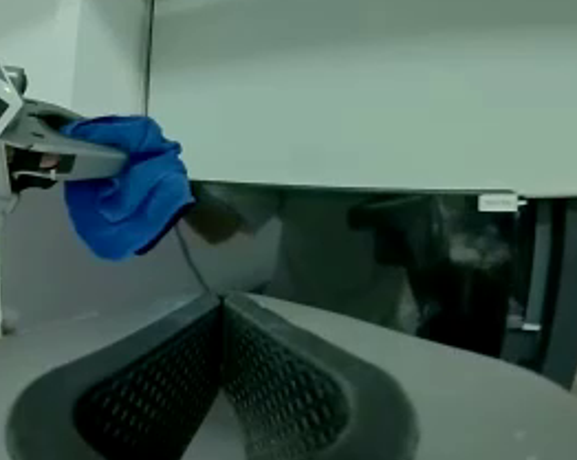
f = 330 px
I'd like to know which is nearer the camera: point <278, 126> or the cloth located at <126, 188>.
cloth located at <126, 188>
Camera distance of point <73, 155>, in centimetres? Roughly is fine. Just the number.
23
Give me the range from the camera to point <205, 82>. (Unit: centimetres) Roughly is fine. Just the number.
67
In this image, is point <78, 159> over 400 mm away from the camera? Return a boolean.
False
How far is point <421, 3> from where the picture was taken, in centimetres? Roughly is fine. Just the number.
52
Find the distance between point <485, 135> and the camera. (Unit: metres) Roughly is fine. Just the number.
0.54
